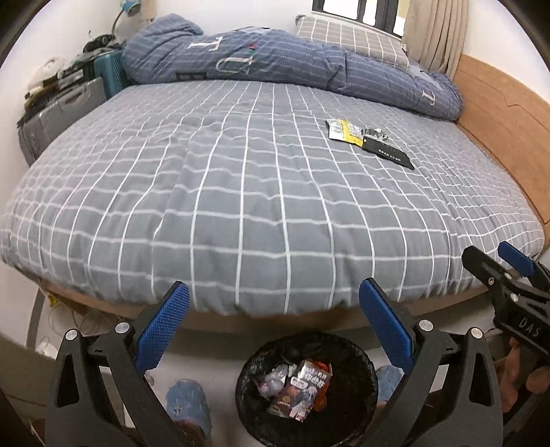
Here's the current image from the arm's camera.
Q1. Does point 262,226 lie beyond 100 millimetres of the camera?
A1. Yes

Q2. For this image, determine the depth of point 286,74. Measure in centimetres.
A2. About 70.7 centimetres

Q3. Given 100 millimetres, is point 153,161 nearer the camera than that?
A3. No

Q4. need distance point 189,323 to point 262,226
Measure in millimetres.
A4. About 256 millimetres

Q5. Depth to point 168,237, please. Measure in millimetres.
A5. About 200 millimetres

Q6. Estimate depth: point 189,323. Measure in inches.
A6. About 13.2 inches

